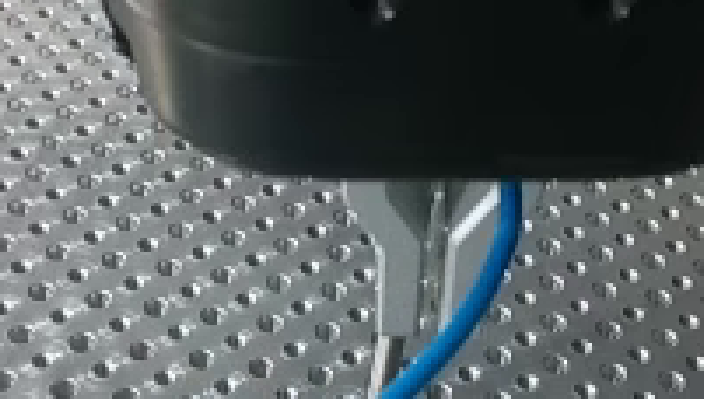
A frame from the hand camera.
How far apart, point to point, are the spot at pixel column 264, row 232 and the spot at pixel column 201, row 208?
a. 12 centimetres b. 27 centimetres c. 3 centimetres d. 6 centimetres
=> c
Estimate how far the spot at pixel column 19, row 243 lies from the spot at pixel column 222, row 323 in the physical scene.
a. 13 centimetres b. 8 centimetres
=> b
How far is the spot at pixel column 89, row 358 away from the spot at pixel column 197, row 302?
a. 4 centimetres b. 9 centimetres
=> a
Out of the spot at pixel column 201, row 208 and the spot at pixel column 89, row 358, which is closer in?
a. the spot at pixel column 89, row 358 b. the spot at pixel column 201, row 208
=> a
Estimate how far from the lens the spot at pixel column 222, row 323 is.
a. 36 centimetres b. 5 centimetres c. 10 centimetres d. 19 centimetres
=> a
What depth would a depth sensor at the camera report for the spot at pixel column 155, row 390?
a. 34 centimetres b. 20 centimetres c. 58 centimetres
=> a
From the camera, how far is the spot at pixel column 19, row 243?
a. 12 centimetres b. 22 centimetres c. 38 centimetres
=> c
